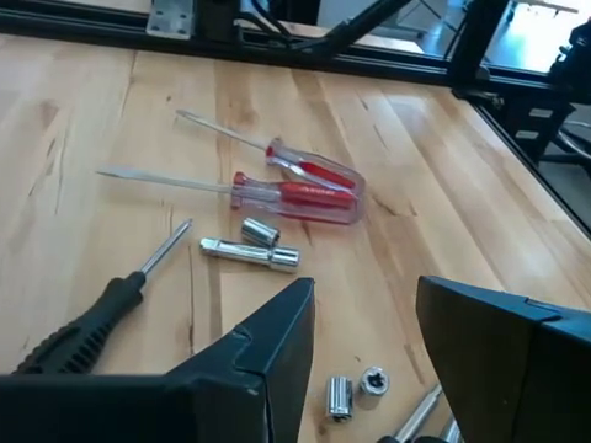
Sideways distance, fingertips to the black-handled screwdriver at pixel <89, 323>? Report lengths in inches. 5.6 in left.
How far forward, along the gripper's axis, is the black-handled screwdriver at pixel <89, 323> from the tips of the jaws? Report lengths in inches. Roughly 3.3 in.
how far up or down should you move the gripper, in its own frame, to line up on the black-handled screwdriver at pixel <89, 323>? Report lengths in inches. 2.6 in down.
